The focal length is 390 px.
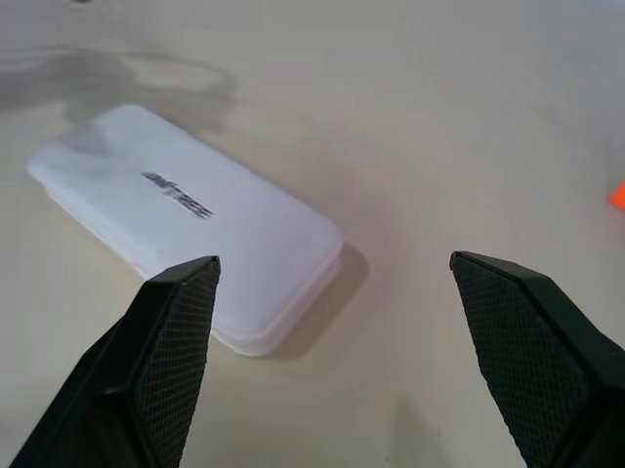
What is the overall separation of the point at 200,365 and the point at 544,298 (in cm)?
7.1

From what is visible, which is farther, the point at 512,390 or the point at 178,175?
the point at 178,175

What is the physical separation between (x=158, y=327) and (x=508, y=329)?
6.5cm

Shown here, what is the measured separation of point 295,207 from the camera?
0.211 m

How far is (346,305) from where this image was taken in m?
0.204

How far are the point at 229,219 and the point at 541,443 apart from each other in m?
0.165

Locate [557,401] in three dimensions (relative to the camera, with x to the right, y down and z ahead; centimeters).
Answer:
(4.0, 2.7, 6.1)

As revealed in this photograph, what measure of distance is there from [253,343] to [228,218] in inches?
2.63

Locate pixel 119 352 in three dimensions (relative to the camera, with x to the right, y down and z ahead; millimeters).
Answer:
(-29, 19, 60)

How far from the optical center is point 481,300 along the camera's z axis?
8.6cm

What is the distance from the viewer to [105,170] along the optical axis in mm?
221

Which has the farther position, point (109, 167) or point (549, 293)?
point (109, 167)

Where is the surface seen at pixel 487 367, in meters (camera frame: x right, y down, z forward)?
(0.039, 0.029, 0.083)

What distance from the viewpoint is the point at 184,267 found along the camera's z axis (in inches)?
3.49

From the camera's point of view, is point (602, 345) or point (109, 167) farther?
point (109, 167)

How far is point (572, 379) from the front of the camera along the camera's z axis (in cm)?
5.8

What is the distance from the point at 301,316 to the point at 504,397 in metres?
0.125

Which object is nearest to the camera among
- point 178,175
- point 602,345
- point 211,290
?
point 602,345

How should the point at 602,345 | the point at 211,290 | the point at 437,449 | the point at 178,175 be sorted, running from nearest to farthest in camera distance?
the point at 602,345 < the point at 211,290 < the point at 437,449 < the point at 178,175

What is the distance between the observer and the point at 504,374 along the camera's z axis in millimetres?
76

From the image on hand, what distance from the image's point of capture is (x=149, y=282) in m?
0.076

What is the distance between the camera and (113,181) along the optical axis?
0.216 m

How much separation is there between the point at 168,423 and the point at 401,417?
129 millimetres
